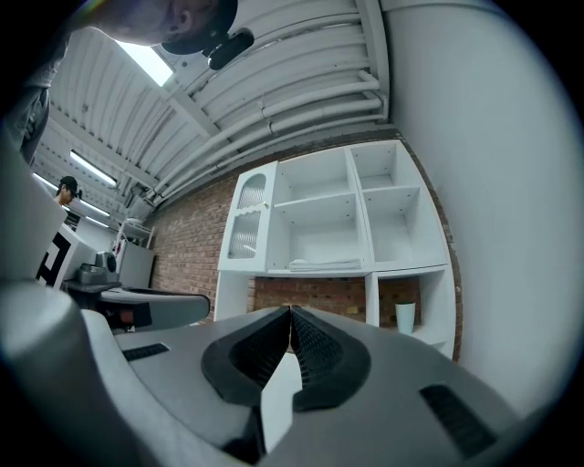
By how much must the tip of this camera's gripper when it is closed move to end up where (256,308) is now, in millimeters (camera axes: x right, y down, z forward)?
(-240, 448, 758)

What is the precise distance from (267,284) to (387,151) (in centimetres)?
110.3

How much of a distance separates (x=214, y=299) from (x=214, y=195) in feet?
3.974

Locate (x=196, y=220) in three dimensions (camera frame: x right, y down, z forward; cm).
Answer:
(-121.4, -20.0, 152.2)

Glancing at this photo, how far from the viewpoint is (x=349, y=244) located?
2.373 feet

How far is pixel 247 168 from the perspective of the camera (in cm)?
147.8

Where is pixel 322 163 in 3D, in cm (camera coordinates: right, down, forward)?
(18.0, -43.8, 76.4)

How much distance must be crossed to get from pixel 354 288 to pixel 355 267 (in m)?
0.330

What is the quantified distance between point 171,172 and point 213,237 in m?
1.384

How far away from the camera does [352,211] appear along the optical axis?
669 millimetres

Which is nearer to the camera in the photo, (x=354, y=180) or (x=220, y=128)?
(x=354, y=180)

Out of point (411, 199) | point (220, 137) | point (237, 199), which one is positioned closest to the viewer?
point (411, 199)

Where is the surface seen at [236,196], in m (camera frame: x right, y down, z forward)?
(-0.354, -0.250, 0.813)

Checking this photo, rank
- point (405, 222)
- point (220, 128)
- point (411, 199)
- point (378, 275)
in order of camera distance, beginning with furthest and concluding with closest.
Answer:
point (220, 128) > point (405, 222) > point (411, 199) > point (378, 275)

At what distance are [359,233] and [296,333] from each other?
543 mm

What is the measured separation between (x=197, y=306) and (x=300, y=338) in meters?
0.101

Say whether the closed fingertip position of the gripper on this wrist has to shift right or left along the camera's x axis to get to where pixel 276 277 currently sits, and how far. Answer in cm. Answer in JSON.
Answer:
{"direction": "left", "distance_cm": 9.8}

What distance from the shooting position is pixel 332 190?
0.864 m

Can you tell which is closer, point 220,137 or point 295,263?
point 295,263

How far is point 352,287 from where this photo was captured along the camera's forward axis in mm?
699

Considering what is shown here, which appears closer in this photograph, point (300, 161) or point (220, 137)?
point (300, 161)

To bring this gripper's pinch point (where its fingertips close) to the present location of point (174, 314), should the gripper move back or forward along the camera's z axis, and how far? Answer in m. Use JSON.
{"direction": "back", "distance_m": 0.021}

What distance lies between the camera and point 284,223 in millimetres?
794

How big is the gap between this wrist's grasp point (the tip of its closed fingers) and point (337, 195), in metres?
0.555

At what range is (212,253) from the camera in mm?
1198

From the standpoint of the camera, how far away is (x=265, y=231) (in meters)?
0.627

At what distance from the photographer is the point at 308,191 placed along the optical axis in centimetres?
92.6
